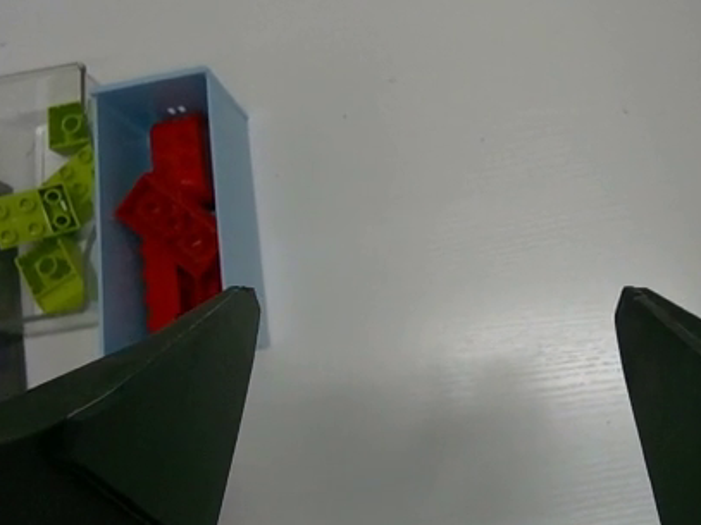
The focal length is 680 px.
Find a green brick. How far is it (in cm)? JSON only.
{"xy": [50, 267], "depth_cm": 44.1}
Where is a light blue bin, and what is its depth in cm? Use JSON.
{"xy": [128, 107], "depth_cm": 43.0}
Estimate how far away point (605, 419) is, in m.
0.411
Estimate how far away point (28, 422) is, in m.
0.074
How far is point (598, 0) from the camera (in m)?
0.485
